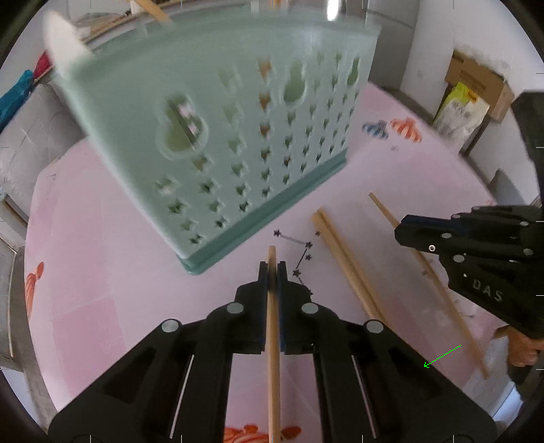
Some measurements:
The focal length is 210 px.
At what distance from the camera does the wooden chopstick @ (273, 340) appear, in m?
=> 0.11
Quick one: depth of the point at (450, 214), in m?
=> 0.18
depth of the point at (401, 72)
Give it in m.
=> 1.38
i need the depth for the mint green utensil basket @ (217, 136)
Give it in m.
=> 0.08
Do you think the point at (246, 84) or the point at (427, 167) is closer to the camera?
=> point at (246, 84)
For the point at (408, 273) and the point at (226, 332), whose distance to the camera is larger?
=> point at (408, 273)
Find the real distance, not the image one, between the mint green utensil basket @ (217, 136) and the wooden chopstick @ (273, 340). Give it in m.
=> 0.11
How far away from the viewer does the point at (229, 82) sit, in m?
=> 0.07
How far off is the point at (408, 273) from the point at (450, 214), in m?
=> 0.11
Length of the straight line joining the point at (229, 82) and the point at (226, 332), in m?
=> 0.09
